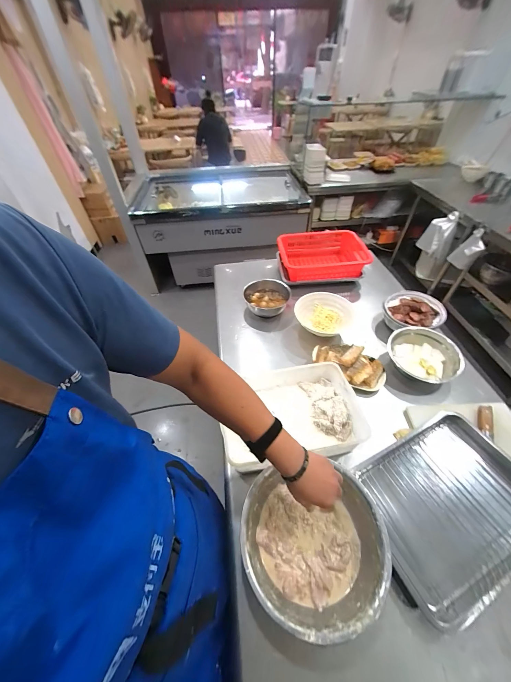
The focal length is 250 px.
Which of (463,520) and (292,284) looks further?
(292,284)

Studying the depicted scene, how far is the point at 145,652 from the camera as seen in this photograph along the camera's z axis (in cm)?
26.3

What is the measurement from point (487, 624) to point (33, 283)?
873mm

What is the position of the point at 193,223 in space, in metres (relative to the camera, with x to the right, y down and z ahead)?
(-0.484, -0.911, 1.943)

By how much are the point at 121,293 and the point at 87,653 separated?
0.315m

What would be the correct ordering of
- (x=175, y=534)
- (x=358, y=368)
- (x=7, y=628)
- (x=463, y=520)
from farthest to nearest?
1. (x=358, y=368)
2. (x=463, y=520)
3. (x=175, y=534)
4. (x=7, y=628)

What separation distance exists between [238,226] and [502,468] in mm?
2001

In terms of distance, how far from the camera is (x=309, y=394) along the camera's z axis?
0.754 meters

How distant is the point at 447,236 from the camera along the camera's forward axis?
177.2 centimetres

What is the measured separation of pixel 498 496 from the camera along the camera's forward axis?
575 millimetres

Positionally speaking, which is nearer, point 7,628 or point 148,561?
point 7,628

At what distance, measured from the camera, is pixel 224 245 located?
83.54 inches

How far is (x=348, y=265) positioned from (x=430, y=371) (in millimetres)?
520

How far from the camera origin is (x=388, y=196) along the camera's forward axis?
2229 millimetres

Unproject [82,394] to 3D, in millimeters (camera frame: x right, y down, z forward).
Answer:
(-155, 48, 225)

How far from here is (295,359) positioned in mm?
879

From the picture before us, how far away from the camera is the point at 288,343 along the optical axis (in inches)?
37.37

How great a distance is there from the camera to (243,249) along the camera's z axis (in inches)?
84.61

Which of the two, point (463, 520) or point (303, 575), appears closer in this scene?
point (303, 575)

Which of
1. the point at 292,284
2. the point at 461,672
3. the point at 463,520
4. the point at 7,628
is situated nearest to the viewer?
the point at 7,628

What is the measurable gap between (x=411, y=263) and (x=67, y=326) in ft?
8.526

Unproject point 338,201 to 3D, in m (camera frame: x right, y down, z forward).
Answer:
(0.758, -1.276, 2.285)

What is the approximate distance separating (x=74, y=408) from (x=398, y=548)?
69.1 cm
